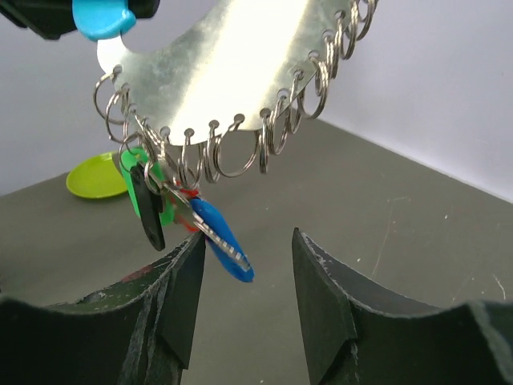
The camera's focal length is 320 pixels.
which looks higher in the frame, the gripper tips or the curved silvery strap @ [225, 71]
the curved silvery strap @ [225, 71]
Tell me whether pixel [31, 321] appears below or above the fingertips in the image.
below
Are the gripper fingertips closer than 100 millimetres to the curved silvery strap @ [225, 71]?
yes
